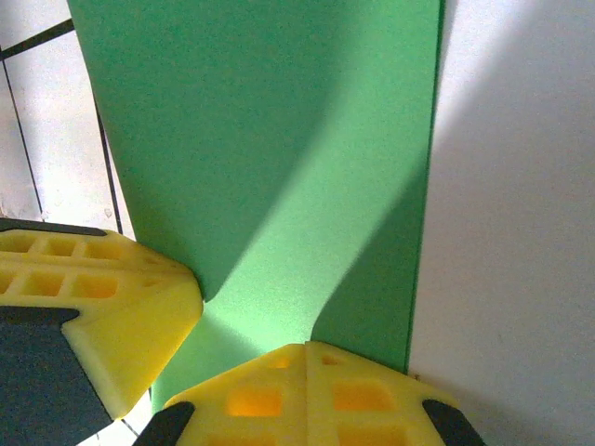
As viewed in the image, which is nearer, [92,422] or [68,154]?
[92,422]

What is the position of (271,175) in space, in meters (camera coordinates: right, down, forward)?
(-0.006, -0.012, 0.085)

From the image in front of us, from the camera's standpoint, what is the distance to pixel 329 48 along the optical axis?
67 millimetres

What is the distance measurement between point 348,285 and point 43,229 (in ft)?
0.33

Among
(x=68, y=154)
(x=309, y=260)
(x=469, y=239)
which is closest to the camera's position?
(x=469, y=239)

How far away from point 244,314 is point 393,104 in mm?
71

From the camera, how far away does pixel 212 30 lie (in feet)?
0.28

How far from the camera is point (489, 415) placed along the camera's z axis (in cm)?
6.6

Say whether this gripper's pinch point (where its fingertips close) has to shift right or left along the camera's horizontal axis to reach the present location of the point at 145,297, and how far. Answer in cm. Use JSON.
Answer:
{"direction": "left", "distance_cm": 4.3}

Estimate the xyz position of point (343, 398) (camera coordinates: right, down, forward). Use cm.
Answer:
(0.9, 3.3, 7.1)

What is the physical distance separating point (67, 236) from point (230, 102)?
73 millimetres

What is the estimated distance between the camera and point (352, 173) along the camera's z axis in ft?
0.23

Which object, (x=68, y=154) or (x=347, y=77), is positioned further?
(x=68, y=154)

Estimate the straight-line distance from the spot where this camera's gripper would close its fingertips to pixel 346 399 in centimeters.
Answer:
2.3

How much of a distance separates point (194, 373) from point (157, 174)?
0.07 metres

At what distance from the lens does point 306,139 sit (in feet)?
0.25

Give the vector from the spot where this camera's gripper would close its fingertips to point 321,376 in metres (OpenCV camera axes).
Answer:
(0.003, -0.005, -0.022)

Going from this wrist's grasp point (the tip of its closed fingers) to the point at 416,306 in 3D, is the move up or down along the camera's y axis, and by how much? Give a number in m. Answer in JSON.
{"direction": "up", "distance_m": 0.019}

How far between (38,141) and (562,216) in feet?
0.72

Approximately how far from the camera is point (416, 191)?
64 millimetres

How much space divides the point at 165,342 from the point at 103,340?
0.83 inches

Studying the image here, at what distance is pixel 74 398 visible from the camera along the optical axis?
9.1 centimetres

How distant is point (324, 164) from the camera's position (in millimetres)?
75

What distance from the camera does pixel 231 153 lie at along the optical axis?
91 millimetres

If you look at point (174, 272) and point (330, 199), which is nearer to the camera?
point (330, 199)

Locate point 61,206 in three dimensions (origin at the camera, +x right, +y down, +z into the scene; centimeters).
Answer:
(-12.1, -1.0, 18.6)

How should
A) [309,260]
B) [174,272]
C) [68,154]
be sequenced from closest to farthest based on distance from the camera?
[309,260] → [174,272] → [68,154]
